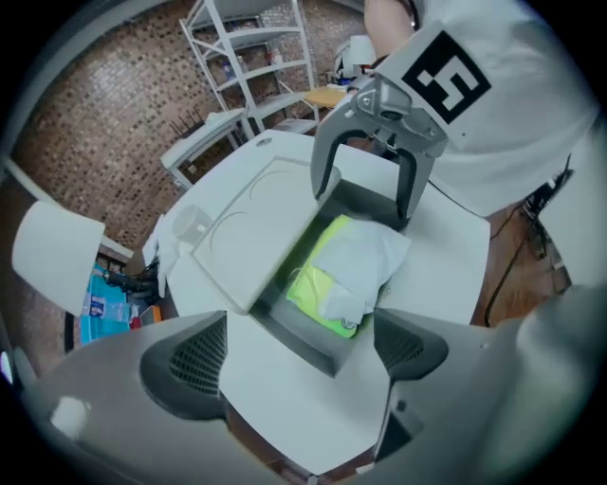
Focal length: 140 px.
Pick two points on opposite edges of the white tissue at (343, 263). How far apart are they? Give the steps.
Actual size ~ 7.5 cm
Endpoints: (321, 249), (380, 286)
Size in the image = sqrt((380 - 321)**2 + (286 - 249)**2) = 70 px
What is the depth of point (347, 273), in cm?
13.9
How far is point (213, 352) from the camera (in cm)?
6.1
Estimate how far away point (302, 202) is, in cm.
20.4
